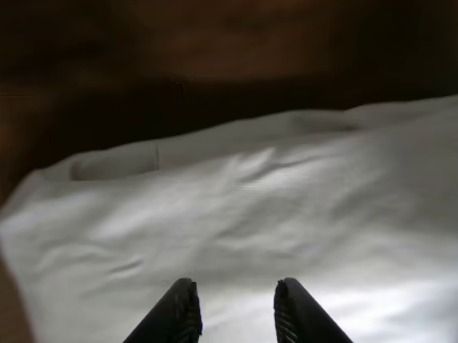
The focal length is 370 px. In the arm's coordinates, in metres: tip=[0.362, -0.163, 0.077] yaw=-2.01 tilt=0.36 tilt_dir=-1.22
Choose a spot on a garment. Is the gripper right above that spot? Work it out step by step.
Garment: pixel (259, 196)
Going straight down, the gripper lands at: (205, 233)
Error right in the image ≈ 0.020 m
Error up in the image ≈ 0.014 m
Image right, in the arm's axes = (cos(yaw), sin(yaw)) = (cos(-2.01), sin(-2.01)) = (-0.425, -0.905)
Image up, in the arm's axes = (-sin(yaw), cos(yaw)) = (0.905, -0.425)
Move = error right · image right + error up · image up = 0.020 · (-0.425, -0.905) + 0.014 · (0.905, -0.425) = (0.004, -0.024) m
Target = tip + move = (0.362, -0.163) + (0.004, -0.024) = (0.366, -0.187) m
Length of the move = √(0.004² + (-0.024)²) = 0.024 m
Lined up (within 0.02 m)? 0.024 ≥ 0.02, so no
